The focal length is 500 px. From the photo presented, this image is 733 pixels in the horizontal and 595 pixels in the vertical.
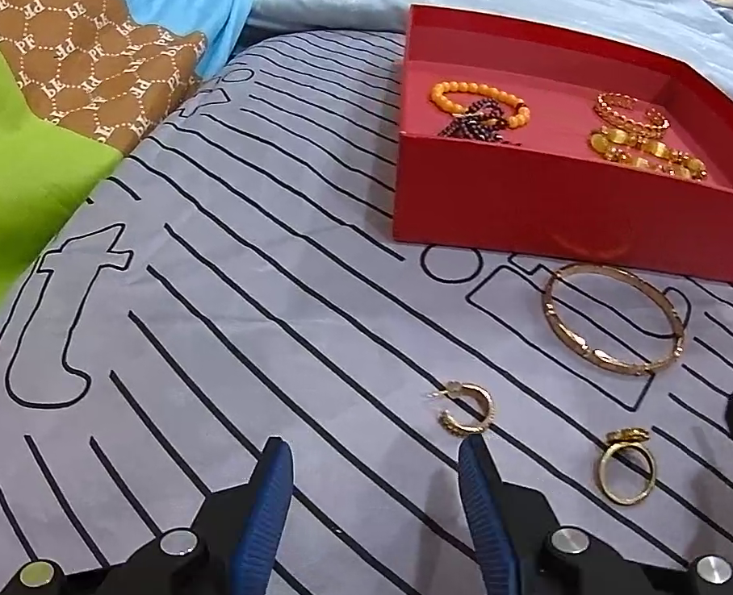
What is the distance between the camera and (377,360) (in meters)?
0.161

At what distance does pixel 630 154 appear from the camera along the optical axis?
0.274 meters

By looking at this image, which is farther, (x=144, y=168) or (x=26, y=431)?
(x=144, y=168)

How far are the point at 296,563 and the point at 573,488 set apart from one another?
83 millimetres

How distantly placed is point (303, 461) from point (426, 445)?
36 mm

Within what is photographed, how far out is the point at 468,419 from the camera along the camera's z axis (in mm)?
148

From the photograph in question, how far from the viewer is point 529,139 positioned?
27.8 cm

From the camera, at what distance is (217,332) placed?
0.165m

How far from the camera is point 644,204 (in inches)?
6.77

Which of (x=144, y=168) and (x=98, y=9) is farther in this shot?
(x=98, y=9)

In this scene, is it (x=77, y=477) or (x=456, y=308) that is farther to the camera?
(x=456, y=308)

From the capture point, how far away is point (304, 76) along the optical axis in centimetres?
32.9

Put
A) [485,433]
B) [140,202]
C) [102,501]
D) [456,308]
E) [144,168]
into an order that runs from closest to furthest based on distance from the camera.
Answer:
[102,501], [485,433], [456,308], [140,202], [144,168]

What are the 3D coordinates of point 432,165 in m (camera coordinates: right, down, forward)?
(0.023, -0.047, 0.172)

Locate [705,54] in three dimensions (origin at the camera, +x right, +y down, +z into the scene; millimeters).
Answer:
(409, -302, 447)

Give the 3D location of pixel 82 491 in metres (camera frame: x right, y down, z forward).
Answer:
(-0.084, 0.056, 0.121)

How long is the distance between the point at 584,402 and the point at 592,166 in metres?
0.084

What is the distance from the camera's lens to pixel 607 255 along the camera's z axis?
0.194m

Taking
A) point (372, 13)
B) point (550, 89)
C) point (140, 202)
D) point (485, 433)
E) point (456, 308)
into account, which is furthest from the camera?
point (372, 13)

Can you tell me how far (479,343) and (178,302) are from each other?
109mm

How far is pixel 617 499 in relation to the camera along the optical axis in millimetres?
128

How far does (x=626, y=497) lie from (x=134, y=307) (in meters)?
0.180

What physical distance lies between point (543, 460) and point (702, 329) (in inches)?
4.14
